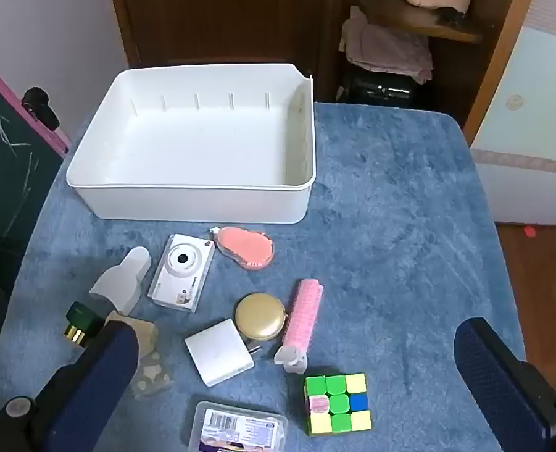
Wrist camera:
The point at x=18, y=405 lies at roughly 6.5 centimetres from the camera.
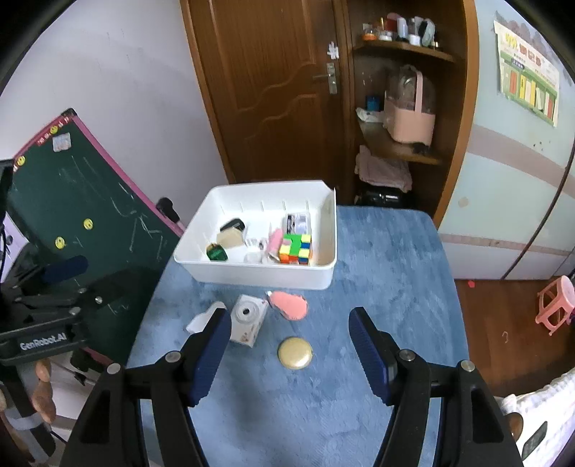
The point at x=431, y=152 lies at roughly 65.7 centimetres from the camera.
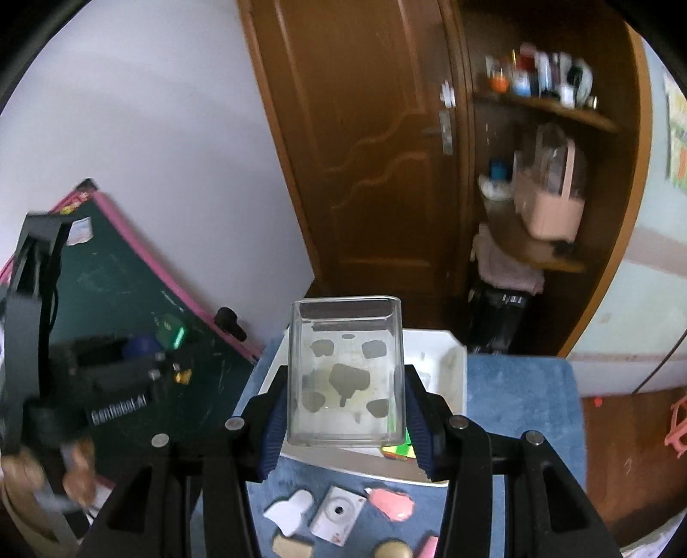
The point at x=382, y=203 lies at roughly 119.9 centimetres from the camera.
